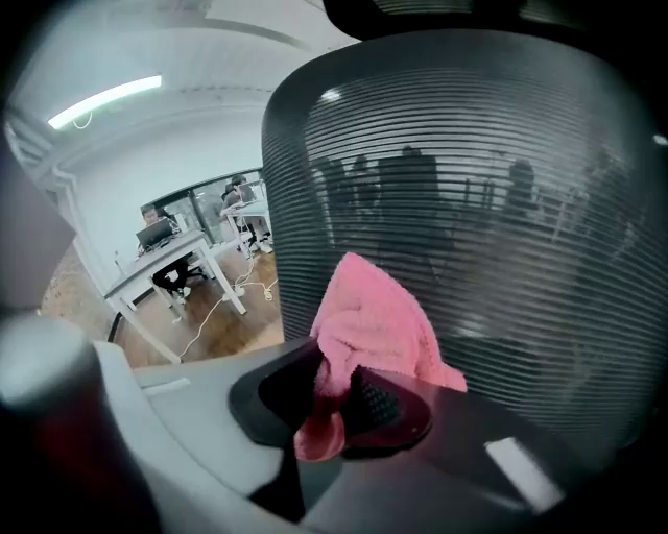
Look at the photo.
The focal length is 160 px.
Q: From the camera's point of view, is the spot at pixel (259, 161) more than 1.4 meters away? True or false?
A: True.
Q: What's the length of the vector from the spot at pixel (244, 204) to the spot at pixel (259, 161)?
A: 1.97 meters.
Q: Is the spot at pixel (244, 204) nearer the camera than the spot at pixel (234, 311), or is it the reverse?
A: The spot at pixel (234, 311).
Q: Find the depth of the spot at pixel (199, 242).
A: 0.84 meters.
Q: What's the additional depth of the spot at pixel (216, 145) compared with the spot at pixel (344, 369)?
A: 1.99 meters.
